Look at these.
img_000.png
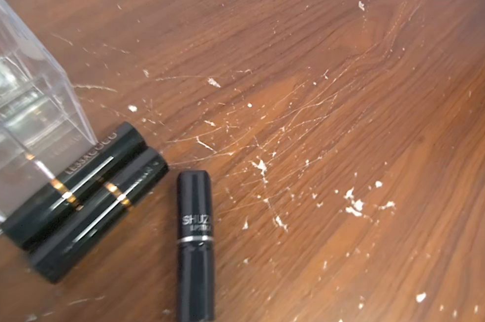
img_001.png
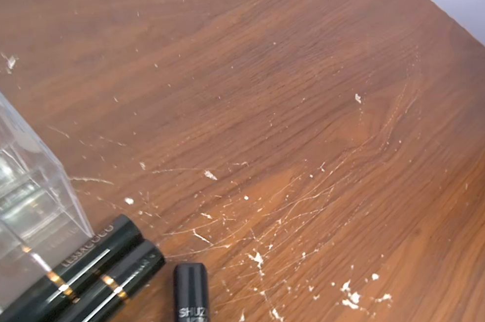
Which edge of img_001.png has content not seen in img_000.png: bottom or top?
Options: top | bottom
top
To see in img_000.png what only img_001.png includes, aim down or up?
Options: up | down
up
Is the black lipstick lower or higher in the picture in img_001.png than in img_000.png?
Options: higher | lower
lower
